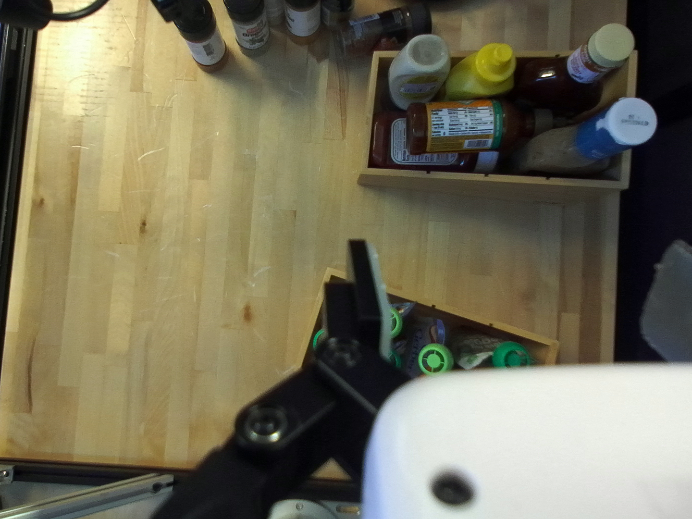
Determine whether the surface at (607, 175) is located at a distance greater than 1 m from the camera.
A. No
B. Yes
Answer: A
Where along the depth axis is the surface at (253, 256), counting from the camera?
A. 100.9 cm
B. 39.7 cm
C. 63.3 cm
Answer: C
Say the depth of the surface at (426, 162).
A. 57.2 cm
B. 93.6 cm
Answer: A
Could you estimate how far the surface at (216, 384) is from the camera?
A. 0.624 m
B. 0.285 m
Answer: A
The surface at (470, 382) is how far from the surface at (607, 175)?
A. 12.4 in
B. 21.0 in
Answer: B
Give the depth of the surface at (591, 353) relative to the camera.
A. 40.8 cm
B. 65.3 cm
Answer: B
